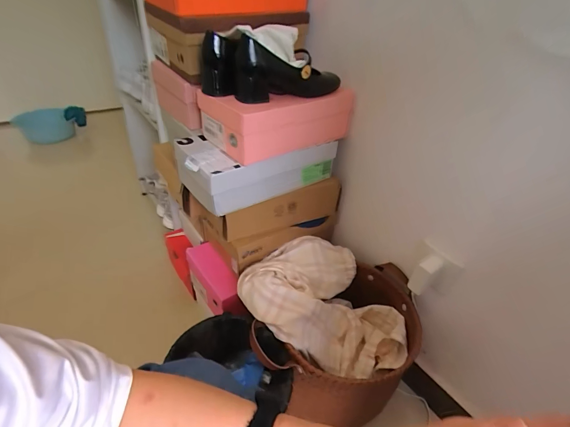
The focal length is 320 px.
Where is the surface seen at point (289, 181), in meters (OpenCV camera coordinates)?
(0.010, -0.072, 0.710)

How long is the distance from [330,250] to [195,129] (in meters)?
0.426

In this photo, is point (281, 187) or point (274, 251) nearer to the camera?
point (281, 187)

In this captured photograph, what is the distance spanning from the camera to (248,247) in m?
0.724

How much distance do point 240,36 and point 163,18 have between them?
21.5 cm

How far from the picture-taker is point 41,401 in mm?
198

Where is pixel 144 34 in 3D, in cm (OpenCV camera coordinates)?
(-34.4, -43.8, 77.9)

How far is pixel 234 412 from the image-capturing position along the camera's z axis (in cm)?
25.5

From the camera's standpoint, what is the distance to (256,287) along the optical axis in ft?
2.073

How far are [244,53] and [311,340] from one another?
0.546 meters

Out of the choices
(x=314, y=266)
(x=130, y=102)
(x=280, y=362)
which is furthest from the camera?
(x=130, y=102)

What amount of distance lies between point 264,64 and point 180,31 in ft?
0.674

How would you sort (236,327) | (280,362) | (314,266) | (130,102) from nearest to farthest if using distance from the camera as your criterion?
(280,362), (236,327), (314,266), (130,102)

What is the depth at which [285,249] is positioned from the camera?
0.771 m

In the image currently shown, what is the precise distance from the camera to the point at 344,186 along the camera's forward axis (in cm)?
77.3

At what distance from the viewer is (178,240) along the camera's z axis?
1057mm

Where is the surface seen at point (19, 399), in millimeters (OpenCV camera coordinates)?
(-160, 113, 192)

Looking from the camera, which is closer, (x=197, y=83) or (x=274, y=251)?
(x=197, y=83)

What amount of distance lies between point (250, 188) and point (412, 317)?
451 mm

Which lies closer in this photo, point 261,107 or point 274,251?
point 261,107

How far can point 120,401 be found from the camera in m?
0.248

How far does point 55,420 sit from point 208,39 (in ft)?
1.925

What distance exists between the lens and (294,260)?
720 millimetres
